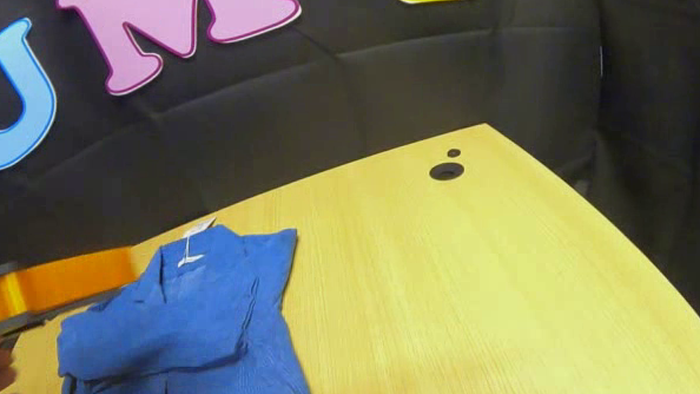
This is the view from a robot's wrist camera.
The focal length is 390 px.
Operator: Estimate how far from the lens the blue garment @ [187, 358] is. Round it.
Robot: 37 cm.
Operator: Which is the closer of the two, point [212, 163] or the wooden table @ [517, 310]?
Robot: The wooden table @ [517, 310].
Operator: Depth comparison between point [85, 85] and point [152, 177]: which is farther?
Robot: Point [152, 177].
Operator: For this image, determine the depth of point [285, 250]. Round it.
Robot: 51 cm.
Operator: How far off is point [411, 286] from whoever took this picture? Round it.
Robot: 40 cm.
Operator: Tell me the depth offset from point [415, 392] to point [417, 87]. Round it.
Robot: 40 cm.
Operator: Distance of the blue garment @ [187, 358] relative to the wooden table @ [517, 310]? Round it.
Robot: 36 cm.
